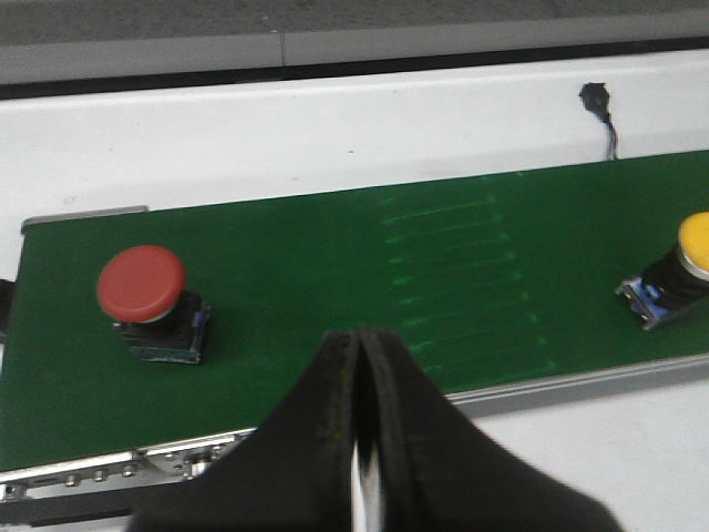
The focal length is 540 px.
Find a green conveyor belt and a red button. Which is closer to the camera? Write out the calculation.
Green conveyor belt: pixel (493, 272), depth: about 34.3 cm
Red button: pixel (139, 287), depth: about 25.3 cm
Comparison: 25.3 < 34.3
Answer: red button
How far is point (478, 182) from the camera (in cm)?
37.6
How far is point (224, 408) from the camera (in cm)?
29.4
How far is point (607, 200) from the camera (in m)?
0.373
